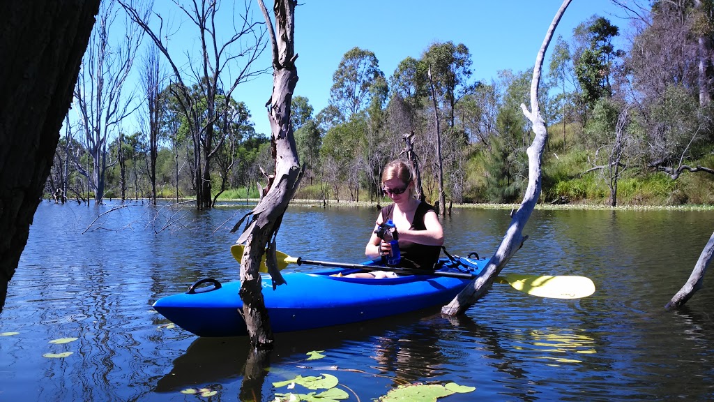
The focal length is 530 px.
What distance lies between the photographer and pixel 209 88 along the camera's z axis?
16.9m

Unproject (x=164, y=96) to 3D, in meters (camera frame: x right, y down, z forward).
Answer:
(-12.08, -6.56, 33.06)

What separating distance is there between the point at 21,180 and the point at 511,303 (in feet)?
16.8

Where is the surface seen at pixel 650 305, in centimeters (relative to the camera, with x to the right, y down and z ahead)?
(292, 104, 523)

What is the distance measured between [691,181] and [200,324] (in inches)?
959

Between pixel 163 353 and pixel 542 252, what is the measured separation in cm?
725

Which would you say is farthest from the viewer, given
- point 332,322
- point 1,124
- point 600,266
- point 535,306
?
point 600,266

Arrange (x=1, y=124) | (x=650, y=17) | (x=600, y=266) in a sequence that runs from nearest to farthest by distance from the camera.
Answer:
(x=1, y=124), (x=600, y=266), (x=650, y=17)

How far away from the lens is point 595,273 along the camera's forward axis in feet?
23.5

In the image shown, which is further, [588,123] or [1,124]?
[588,123]

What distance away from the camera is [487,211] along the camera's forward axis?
22.2m

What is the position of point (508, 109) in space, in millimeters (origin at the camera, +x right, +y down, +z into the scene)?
(8467, -5119, 29344)

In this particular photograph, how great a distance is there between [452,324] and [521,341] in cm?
69

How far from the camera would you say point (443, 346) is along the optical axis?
399cm

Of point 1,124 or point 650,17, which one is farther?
point 650,17

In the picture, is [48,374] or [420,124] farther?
[420,124]

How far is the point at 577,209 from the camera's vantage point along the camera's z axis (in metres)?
23.3

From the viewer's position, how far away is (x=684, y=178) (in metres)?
22.7

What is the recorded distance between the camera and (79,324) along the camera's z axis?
14.7ft

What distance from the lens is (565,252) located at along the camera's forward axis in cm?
926

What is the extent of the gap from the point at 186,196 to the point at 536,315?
42.2 m

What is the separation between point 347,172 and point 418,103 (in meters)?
7.17

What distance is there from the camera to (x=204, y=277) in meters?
6.77
